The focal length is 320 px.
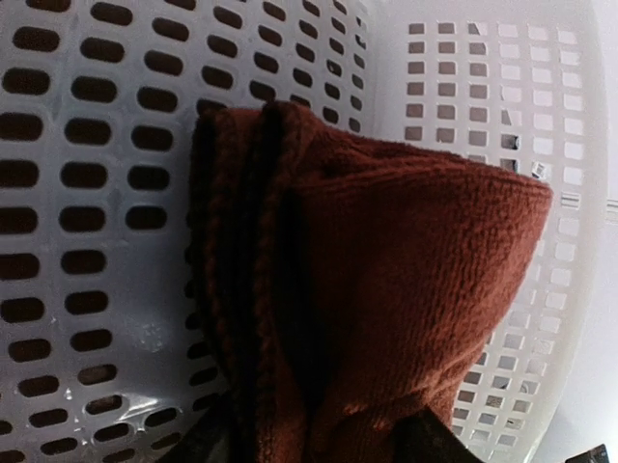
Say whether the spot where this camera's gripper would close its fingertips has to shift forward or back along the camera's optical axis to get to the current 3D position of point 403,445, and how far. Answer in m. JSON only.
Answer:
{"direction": "back", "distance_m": 0.023}

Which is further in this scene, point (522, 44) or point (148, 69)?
point (522, 44)

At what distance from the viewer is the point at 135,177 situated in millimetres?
67

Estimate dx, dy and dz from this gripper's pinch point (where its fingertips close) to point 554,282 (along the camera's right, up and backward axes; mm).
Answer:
(98, 36, -17)

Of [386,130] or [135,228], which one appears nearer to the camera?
[135,228]

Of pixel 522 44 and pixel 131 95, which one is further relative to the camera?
pixel 522 44

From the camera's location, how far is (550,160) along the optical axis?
0.106 m

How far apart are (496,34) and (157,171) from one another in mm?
143

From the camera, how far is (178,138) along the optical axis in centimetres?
7.3

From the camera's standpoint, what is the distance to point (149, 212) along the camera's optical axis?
0.071m

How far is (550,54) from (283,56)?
113 millimetres

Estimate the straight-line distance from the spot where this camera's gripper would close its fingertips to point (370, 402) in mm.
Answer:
33

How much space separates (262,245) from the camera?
0.067 m

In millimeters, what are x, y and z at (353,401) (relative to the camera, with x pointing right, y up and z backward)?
(8, -36, -67)

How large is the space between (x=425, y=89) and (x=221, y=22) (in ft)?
0.295

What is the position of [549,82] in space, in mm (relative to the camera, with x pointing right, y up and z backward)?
(98, 67, -101)

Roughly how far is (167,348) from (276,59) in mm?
92

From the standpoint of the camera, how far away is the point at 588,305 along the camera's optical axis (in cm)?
10.4

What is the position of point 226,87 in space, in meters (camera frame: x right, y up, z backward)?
(-0.025, 0.042, -0.080)

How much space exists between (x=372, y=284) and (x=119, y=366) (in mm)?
66

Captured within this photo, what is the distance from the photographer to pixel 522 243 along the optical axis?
6.2 centimetres

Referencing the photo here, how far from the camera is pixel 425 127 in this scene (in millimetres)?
128

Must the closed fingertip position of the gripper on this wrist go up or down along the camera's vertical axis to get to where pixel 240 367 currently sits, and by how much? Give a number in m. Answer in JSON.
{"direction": "up", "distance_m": 0.024}

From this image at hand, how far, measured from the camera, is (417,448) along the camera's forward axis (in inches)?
2.57
